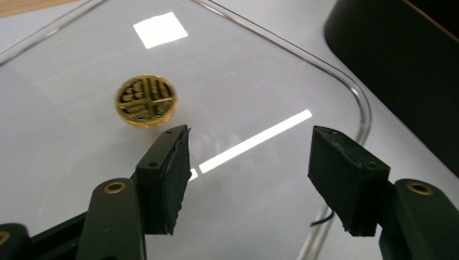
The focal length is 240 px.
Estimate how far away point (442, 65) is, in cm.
14.1
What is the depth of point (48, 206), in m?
0.135
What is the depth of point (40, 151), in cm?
15.0
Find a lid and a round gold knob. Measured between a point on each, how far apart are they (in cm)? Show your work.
Lid: at (260, 69), depth ≈ 19.4 cm
Round gold knob: at (146, 101), depth ≈ 13.6 cm
Difference across the image ≈ 8.1 cm
Depth difference = 19.4 − 13.6 = 5.8 cm
Total distance = √(difference across the image² + depth difference²) = √(8.1² + 5.8²) = 10.0 cm
